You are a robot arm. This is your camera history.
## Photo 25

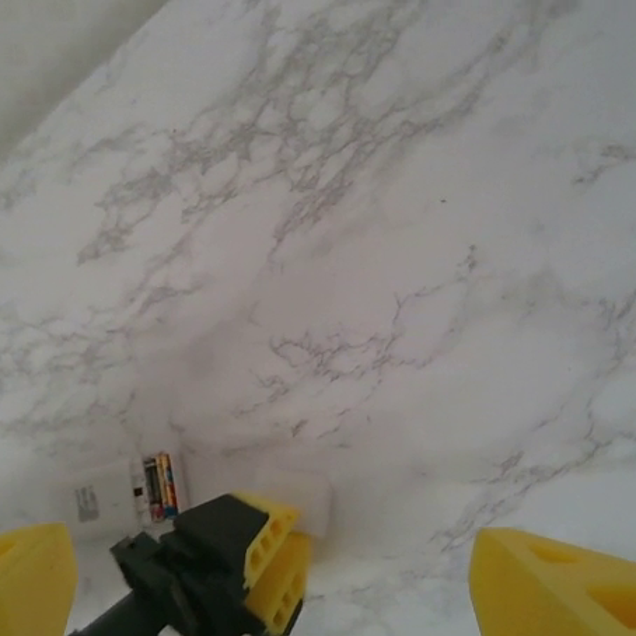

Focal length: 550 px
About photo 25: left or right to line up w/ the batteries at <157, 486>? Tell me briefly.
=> Relative to the gripper, the batteries at <157, 486> is on the left.
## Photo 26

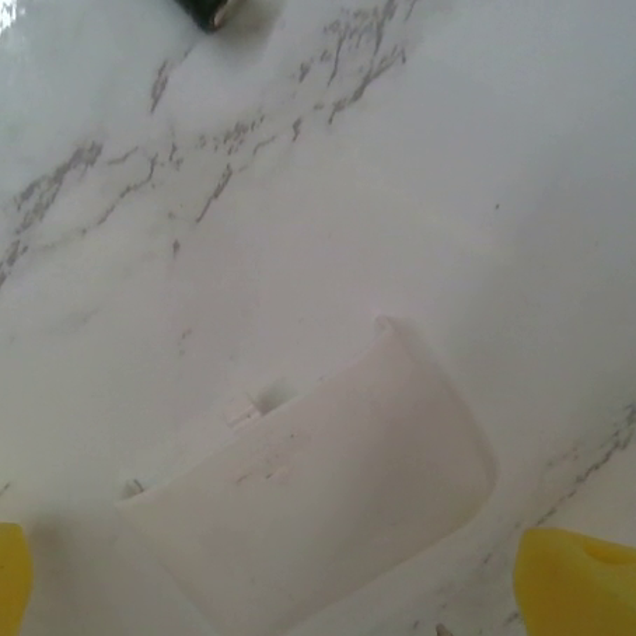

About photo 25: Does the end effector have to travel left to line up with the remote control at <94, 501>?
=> yes
